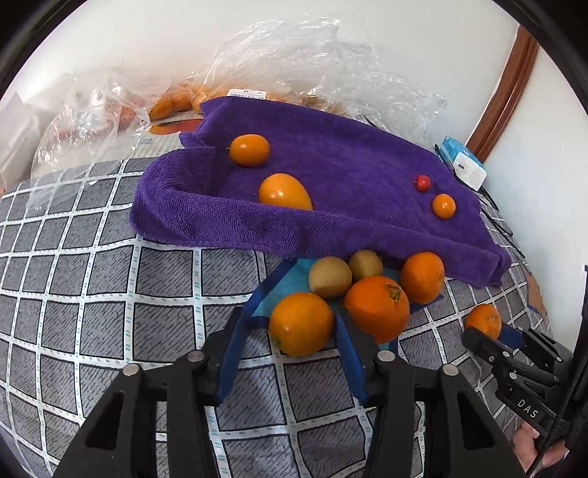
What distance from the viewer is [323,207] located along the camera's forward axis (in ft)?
0.61

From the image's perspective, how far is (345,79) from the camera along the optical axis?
287 mm

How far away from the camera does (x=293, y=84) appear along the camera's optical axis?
283mm

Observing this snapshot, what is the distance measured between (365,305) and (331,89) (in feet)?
1.14

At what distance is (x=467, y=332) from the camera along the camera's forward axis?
0.459ft

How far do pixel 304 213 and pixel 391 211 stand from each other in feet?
0.40

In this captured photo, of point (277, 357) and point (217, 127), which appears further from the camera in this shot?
point (217, 127)

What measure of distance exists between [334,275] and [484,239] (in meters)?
0.22

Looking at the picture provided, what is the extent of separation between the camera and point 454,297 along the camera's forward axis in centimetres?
17.1

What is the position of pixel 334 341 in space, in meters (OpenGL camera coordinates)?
(0.027, -0.052, -0.128)

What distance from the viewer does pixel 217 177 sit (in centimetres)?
16.5

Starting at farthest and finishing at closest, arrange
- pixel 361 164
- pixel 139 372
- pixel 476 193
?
pixel 476 193 > pixel 361 164 > pixel 139 372

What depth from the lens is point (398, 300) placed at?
115mm

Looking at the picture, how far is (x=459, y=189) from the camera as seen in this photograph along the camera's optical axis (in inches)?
9.44

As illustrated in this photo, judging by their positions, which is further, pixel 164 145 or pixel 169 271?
pixel 164 145

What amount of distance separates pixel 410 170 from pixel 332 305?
10.26 inches

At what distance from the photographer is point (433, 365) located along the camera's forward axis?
0.13 meters

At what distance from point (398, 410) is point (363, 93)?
41.1cm

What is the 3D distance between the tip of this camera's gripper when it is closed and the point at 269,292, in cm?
1.8

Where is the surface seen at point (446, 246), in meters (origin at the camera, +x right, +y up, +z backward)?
(0.127, 0.007, -0.152)

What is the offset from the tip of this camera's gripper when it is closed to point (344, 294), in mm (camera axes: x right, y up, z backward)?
(33, 11, -4)

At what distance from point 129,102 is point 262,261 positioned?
0.25 meters

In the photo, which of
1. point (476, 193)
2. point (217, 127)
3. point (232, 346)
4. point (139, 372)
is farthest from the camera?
point (476, 193)

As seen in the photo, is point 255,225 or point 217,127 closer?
point 255,225

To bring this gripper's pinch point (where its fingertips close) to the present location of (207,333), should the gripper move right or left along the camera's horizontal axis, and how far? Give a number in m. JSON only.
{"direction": "left", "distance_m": 0.045}

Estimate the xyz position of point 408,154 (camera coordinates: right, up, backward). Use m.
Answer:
(0.177, 0.151, -0.282)

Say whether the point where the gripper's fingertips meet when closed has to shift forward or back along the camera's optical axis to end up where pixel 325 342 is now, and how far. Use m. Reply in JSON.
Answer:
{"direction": "back", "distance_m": 0.020}
